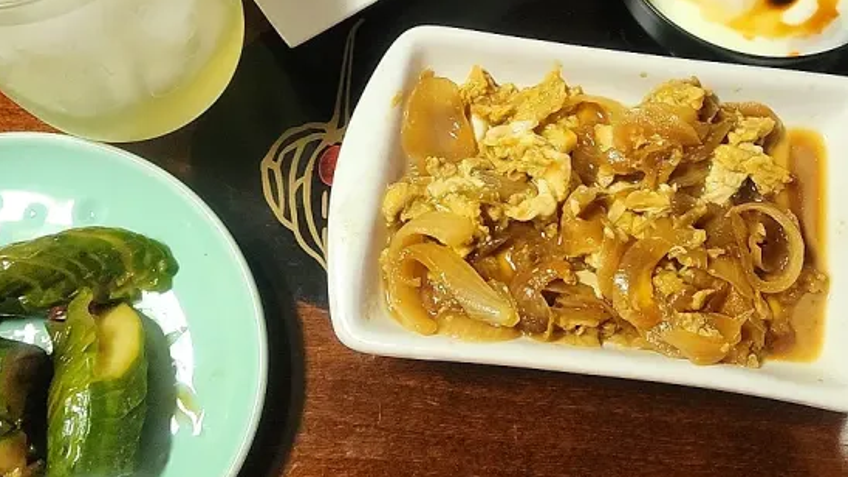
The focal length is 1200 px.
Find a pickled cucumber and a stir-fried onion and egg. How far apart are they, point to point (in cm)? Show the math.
Pickled cucumber: at (10, 274), depth ≈ 36.4 cm
Stir-fried onion and egg: at (605, 220), depth ≈ 39.3 cm
Gap across the image ≈ 18.3 cm
Depth gap = 39.3 − 36.4 = 2.9 cm
Total distance = √(gap across the image² + depth gap²) = √(18.3² + 2.9²) = 18.5 cm
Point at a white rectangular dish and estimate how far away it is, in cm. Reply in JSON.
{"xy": [629, 82], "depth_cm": 41.1}
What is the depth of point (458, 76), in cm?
41.7
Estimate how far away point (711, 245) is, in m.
0.392
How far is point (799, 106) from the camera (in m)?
0.412
